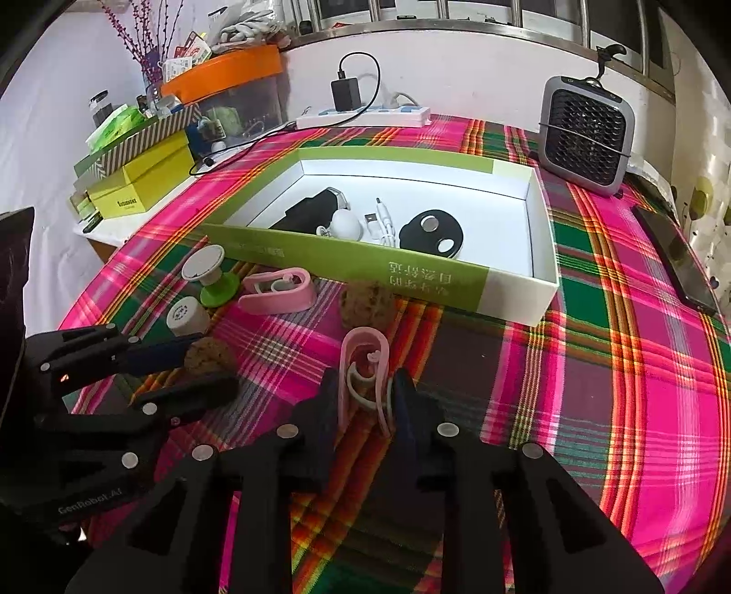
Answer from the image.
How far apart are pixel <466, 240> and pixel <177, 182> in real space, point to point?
49.9 cm
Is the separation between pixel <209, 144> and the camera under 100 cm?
yes
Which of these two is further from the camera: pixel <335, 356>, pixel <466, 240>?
pixel <466, 240>
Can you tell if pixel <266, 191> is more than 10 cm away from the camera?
yes
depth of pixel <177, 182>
39.7 cm
